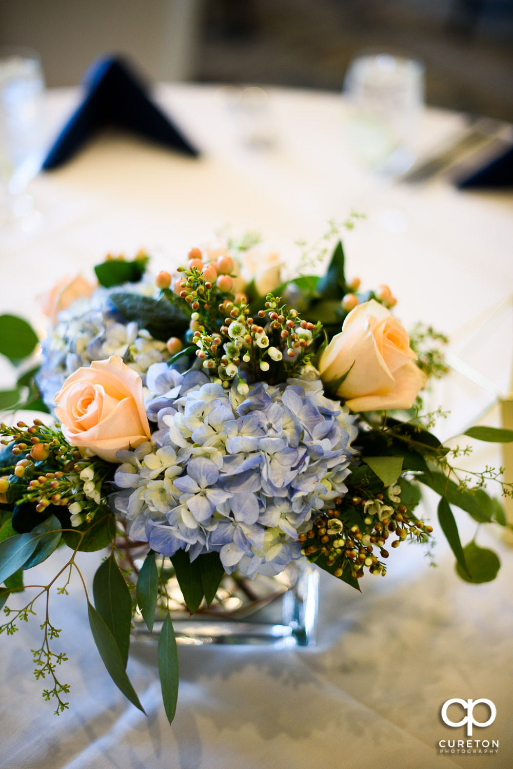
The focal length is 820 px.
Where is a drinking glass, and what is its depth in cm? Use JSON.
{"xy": [384, 110], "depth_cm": 94.0}
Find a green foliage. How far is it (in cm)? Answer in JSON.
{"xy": [114, 603], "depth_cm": 50.4}
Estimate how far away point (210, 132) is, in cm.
113.8
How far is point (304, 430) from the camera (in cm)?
46.5
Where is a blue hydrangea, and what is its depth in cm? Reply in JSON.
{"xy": [234, 469], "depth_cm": 45.5}
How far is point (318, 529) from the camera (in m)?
0.480
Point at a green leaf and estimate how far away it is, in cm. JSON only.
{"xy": [111, 656], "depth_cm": 48.9}
